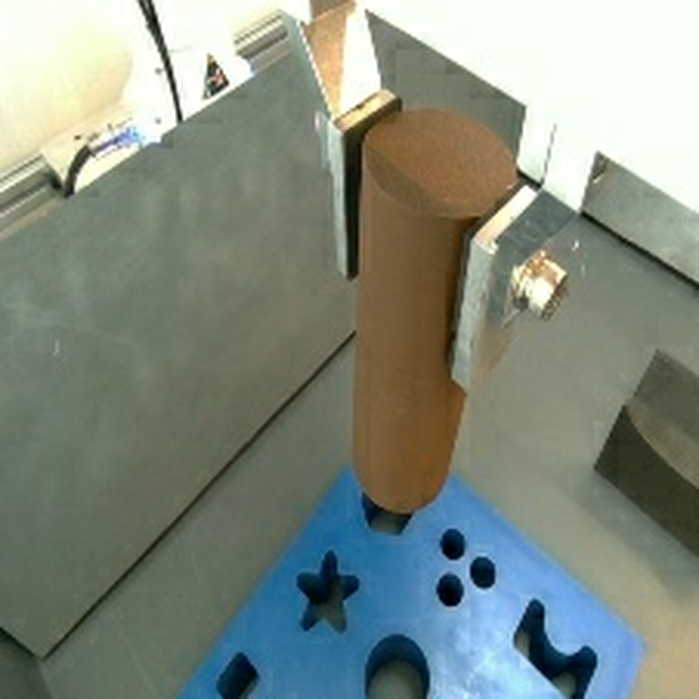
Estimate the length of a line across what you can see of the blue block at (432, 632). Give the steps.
Actual size ≈ 28.0 cm
Endpoints: (227, 632), (632, 632)
Size in pixels = 632 - 227 = 405 px
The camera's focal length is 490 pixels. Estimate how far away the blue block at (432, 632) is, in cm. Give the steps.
Distance from the camera = focal length * actual size / size in pixels = 490 * 28.0 / 405 = 33.9 cm
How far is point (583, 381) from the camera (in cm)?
49.0
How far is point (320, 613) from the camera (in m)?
0.38
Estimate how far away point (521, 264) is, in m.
0.11
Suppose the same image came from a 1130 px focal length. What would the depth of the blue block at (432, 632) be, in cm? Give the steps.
Distance from the camera = focal length * actual size / size in pixels = 1130 * 28.0 / 405 = 78.1 cm
